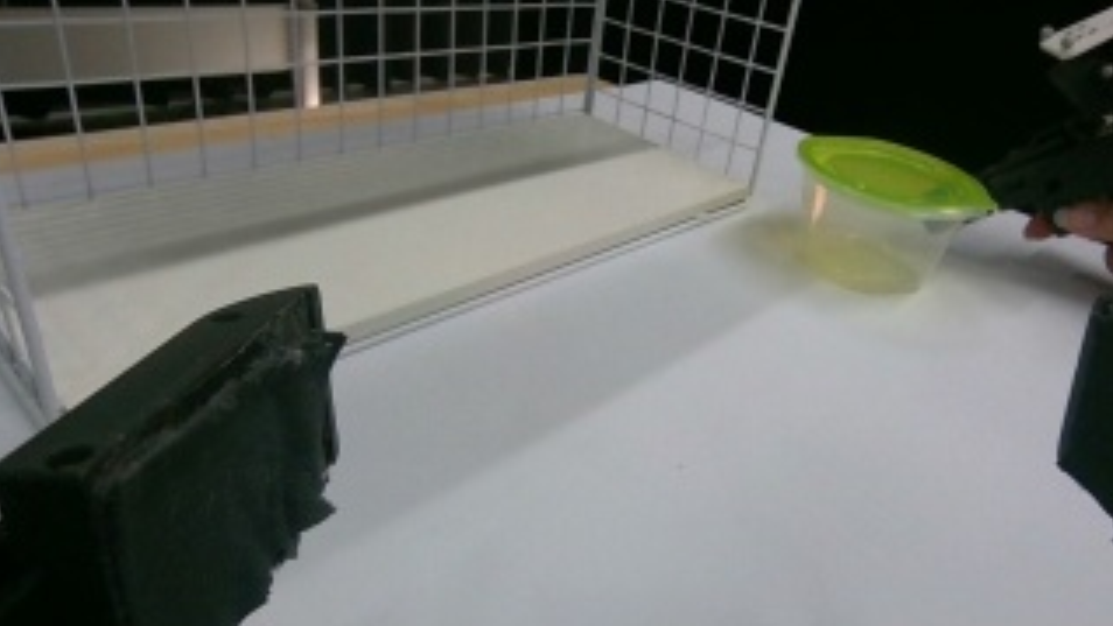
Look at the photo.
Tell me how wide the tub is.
Approximately 9.2 cm
